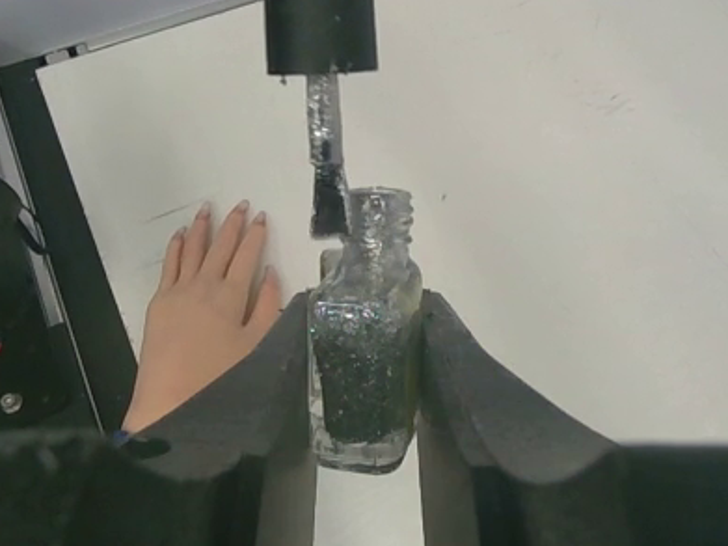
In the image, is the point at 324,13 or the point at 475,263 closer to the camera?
the point at 324,13

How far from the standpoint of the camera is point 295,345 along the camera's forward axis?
4.46 inches

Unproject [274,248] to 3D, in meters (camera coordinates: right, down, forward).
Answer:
(-0.071, -0.020, 0.580)

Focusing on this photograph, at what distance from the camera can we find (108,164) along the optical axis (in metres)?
0.619

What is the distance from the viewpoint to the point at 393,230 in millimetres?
124

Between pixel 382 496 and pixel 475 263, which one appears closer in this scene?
pixel 382 496

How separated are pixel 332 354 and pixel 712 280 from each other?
21.01 inches

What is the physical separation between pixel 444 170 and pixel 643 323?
0.204 metres

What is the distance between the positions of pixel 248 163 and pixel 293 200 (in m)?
0.056

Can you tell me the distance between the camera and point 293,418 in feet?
0.283

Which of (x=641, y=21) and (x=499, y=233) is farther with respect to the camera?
(x=641, y=21)

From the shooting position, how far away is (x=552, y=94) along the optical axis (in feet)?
2.196

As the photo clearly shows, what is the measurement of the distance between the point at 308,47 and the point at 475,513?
0.220 feet

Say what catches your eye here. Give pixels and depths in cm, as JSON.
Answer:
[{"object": "nails", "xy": [244, 205], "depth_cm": 58.9}, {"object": "cap", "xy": [319, 10], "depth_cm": 9.9}, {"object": "small dark bottle", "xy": [367, 280], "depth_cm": 12.0}]

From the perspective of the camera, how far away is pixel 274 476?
0.215ft

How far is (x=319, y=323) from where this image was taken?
0.386 feet

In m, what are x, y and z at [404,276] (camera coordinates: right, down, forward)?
(0.007, 0.001, 0.124)

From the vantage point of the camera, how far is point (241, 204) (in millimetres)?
589
